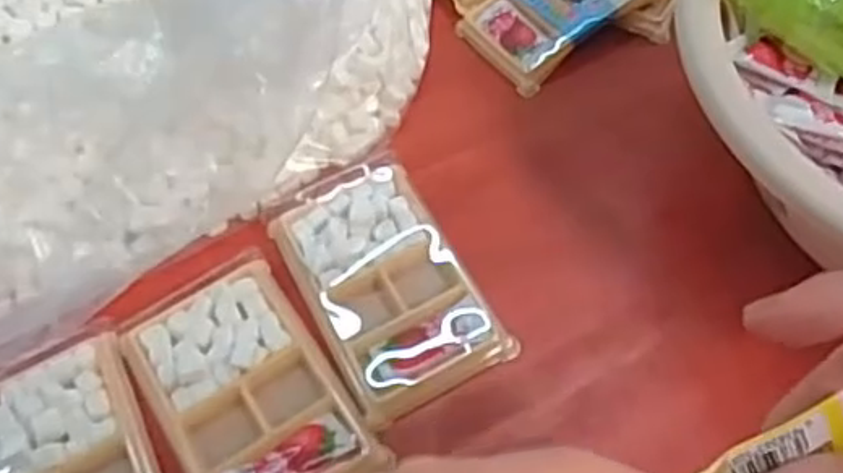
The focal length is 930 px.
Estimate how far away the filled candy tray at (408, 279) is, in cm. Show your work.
Endpoints: (331, 177), (446, 392)
Real span: about 12.6 cm
Span in pixels = sqrt((446 - 331)^2 + (392 - 177)^2) = 244 px
Depth = focal length * real span / span in pixels = 930 * 12.6 / 244 = 48.0 cm
